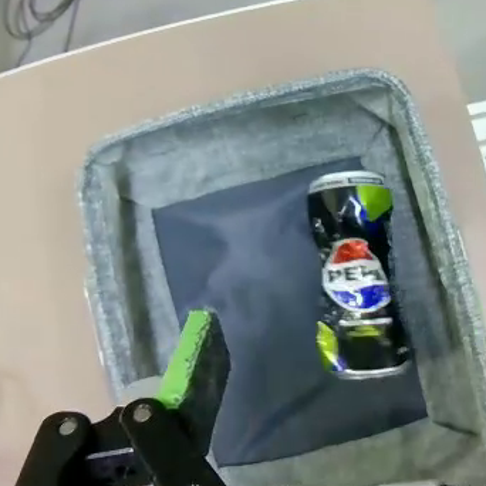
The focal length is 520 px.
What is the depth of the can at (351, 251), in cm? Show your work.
Real span ~ 13.2 cm
Edges: (342, 173), (367, 377)
Apparent span = sqrt((367 - 342)**2 + (377 - 173)**2) = 206 px
Distance from the camera = focal length * real span / apparent span = 520 * 13.2 / 206 = 33.3 cm
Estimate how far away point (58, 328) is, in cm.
36.9
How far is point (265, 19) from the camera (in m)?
0.418
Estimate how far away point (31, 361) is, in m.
0.364
